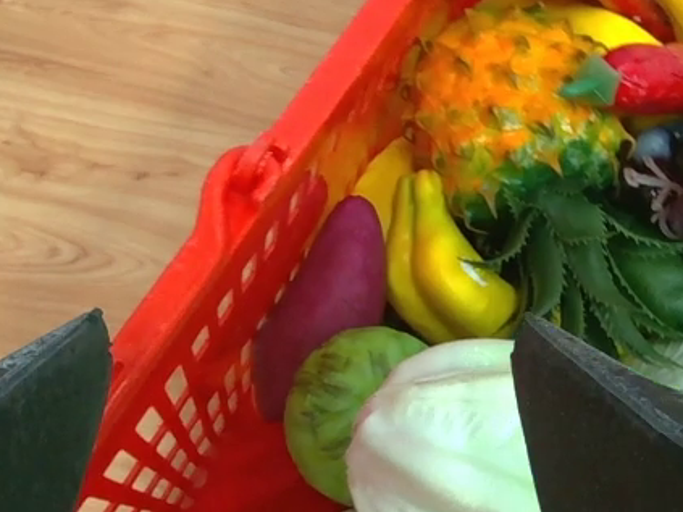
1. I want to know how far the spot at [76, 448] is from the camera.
Approximately 12.6 centimeters.
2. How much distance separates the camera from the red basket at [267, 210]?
The camera is 21.8 centimeters from the red basket at [267, 210].
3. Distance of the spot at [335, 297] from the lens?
Its depth is about 31.4 centimeters.
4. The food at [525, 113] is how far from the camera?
It's roughly 29.7 centimeters from the lens.
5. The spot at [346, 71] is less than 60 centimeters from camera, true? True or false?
true
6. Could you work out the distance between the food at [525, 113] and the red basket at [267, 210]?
Straight line: 13.6 centimeters.
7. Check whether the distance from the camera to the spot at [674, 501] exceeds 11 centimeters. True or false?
false
